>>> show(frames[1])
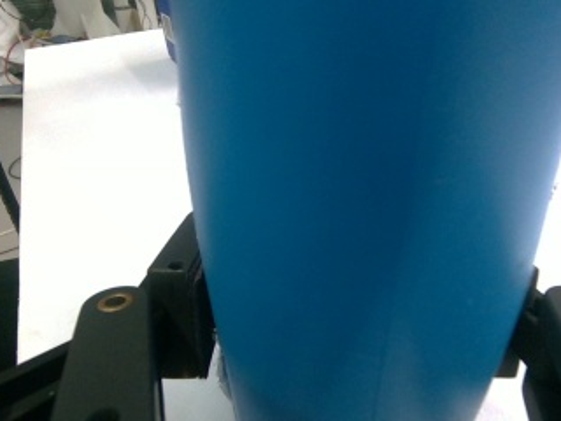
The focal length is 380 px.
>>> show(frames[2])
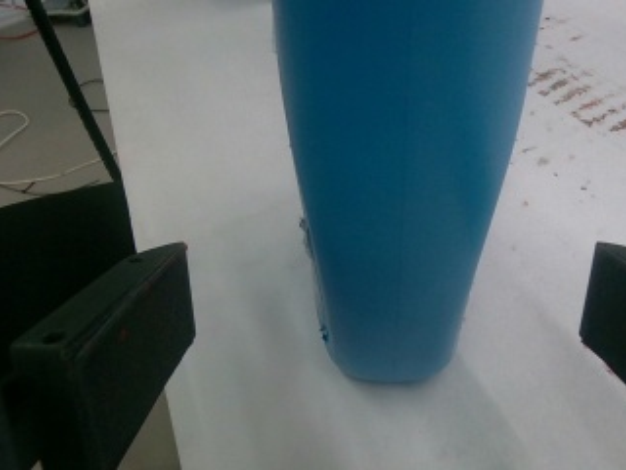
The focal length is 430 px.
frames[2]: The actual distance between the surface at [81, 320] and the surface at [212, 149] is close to 232 mm.
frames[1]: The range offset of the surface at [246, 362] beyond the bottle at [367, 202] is 23 mm.
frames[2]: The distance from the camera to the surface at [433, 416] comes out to 151 mm.
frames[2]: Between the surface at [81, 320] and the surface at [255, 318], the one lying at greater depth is the surface at [255, 318].
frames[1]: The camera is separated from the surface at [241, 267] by 61 mm.
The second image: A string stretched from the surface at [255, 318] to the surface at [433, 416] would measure 85 mm.
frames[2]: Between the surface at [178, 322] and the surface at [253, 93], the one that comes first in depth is the surface at [178, 322].
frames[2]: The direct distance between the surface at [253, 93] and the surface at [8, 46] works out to 2465 mm.
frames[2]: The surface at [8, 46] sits 2175 mm from the camera.
